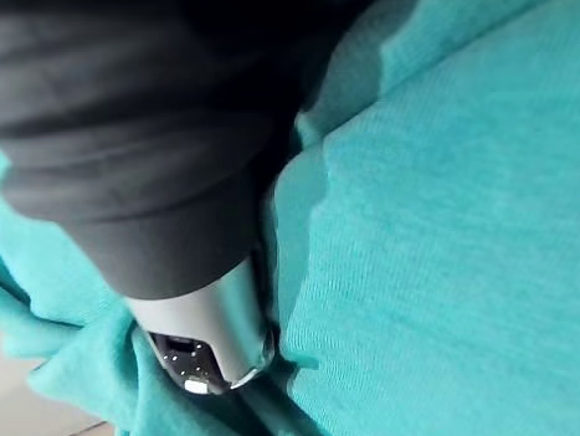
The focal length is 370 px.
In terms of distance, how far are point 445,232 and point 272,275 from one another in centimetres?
3.7

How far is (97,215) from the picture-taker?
73mm

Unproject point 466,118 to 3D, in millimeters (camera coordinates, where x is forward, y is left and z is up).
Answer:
(61, -28, 16)

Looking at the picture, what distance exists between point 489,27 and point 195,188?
0.058 meters

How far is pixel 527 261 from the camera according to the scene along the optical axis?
6.3cm

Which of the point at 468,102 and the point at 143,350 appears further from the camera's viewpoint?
the point at 143,350

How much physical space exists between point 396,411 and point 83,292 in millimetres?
84

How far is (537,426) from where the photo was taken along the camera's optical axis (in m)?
0.068

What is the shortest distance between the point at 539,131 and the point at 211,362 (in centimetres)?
7.7

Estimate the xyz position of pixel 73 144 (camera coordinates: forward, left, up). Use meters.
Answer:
(0.066, 0.038, 0.013)

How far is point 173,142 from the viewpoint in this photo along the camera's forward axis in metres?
0.067

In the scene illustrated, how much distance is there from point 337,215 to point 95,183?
0.151 ft

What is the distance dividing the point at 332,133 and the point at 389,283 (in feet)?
0.102

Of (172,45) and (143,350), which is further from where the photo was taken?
(143,350)

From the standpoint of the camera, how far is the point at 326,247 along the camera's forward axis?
0.247 ft

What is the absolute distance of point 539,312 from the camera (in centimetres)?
6.4

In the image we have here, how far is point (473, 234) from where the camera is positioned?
66mm

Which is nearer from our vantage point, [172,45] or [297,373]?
[172,45]

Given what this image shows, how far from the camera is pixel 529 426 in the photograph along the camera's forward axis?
0.068m

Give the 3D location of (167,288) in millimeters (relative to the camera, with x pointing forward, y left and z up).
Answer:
(78, 26, -15)

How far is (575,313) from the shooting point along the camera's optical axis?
0.062 m
